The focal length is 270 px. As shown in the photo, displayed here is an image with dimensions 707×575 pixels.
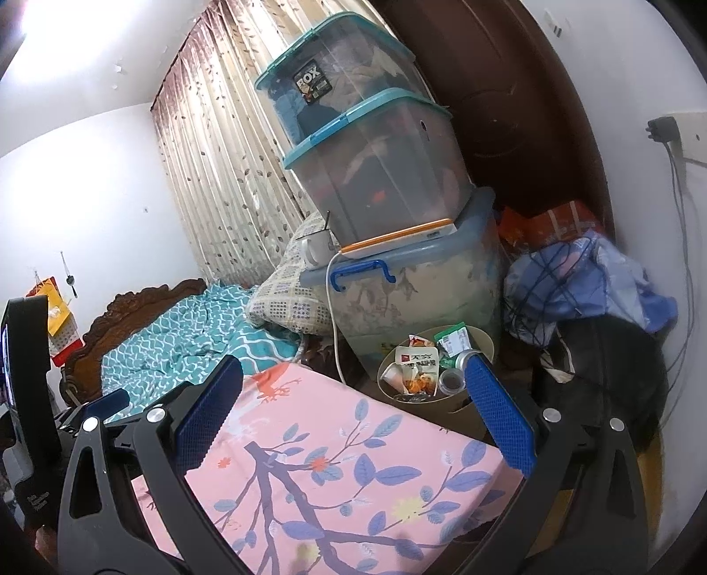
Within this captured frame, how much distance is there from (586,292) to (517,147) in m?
0.816

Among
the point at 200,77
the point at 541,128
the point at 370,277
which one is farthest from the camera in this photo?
the point at 200,77

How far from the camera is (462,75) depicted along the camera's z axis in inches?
36.62

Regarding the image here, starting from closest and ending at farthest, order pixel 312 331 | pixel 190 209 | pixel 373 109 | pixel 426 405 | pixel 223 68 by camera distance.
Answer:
pixel 426 405, pixel 373 109, pixel 312 331, pixel 223 68, pixel 190 209

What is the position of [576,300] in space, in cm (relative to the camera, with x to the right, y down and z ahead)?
(55.9, 3.9, 51.1)

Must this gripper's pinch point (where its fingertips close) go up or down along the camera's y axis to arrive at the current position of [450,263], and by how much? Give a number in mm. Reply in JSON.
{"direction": "up", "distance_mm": 75}

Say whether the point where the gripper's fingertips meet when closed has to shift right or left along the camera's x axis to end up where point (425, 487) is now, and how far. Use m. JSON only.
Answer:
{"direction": "right", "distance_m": 0.075}

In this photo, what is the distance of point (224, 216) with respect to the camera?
1840 mm

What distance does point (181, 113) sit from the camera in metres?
1.661

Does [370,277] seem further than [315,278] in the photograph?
No

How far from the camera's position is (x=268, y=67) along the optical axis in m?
0.554

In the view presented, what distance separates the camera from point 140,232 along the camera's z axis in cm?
190.6

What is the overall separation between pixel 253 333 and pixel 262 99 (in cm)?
126.3

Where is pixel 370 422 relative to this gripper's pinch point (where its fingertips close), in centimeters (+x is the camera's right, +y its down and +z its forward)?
(2.4, 16.0, 22.6)

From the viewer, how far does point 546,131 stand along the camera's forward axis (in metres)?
0.853

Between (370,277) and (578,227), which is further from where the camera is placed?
(578,227)

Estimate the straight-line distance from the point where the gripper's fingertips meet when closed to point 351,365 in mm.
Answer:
724

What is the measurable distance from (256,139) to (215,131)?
0.489 metres

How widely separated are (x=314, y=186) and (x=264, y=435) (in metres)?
0.550

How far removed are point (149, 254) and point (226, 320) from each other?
1238 millimetres

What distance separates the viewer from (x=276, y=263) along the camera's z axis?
1783mm

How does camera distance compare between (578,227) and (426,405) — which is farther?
(578,227)

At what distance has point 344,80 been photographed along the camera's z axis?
1.713 feet

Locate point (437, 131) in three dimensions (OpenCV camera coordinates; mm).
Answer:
(201, -366, 555)

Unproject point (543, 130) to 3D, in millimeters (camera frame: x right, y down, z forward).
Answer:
(863, -698, 861)

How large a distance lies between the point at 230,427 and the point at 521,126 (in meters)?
1.515

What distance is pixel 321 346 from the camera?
0.844m
